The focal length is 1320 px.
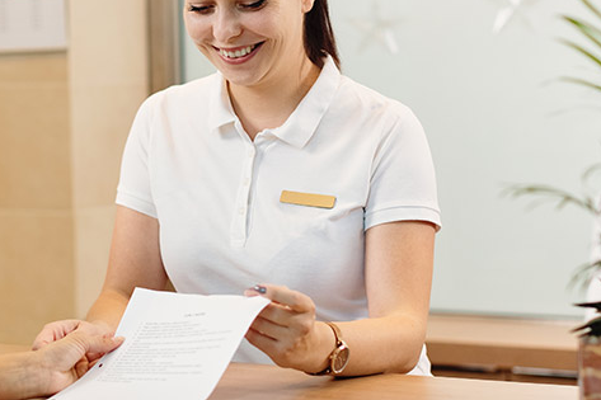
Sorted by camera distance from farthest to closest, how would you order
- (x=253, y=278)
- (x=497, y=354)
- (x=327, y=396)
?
1. (x=497, y=354)
2. (x=253, y=278)
3. (x=327, y=396)

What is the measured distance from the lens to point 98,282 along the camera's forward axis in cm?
404

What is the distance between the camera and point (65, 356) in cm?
186

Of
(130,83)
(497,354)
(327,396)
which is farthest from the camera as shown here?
(130,83)

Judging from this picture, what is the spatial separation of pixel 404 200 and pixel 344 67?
6.08 feet

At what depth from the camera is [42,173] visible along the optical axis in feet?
13.0

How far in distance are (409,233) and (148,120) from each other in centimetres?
55

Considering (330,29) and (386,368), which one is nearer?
(386,368)

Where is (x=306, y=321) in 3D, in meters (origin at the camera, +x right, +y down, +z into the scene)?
(0.01, 0.16, 1.79)

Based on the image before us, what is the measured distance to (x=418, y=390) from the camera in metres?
1.87

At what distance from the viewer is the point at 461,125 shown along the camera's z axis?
385 cm

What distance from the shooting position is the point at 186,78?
4233 millimetres

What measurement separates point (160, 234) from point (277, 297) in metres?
0.61

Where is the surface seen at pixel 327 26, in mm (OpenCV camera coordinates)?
(48, -315, 2397)

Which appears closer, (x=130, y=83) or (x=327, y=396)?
(x=327, y=396)

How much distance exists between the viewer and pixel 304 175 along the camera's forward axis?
2247 mm

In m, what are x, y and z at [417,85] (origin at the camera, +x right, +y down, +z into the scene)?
(0.34, -0.34, 3.90)

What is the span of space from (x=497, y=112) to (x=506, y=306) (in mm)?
559

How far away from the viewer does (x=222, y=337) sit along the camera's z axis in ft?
5.80

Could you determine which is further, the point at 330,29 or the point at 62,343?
the point at 330,29

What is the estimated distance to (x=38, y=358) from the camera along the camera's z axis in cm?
183

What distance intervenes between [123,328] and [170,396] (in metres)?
0.25

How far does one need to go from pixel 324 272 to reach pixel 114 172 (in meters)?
1.96
